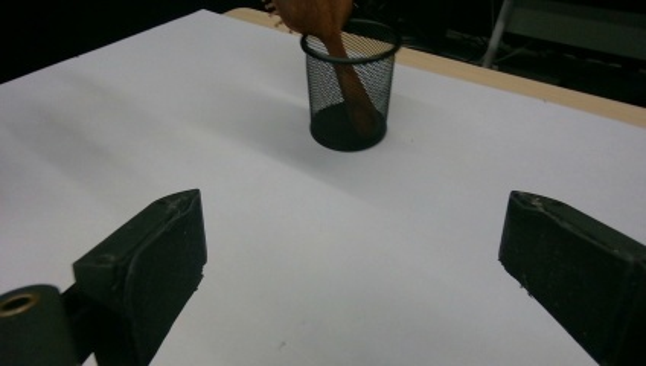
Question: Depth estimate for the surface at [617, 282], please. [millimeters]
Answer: It's about 60 millimeters away.

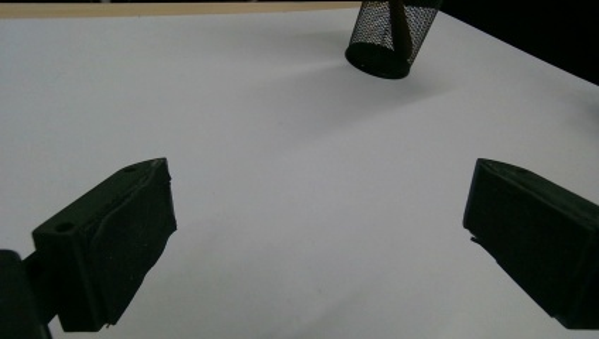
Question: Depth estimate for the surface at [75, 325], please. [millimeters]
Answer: It's about 62 millimeters away.

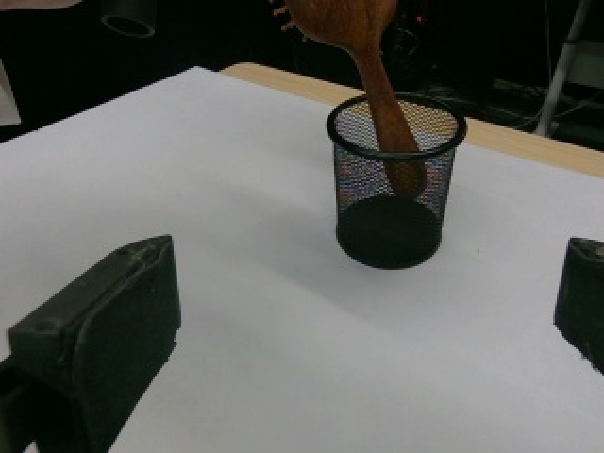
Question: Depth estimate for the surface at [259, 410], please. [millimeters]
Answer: It's about 227 millimeters away.

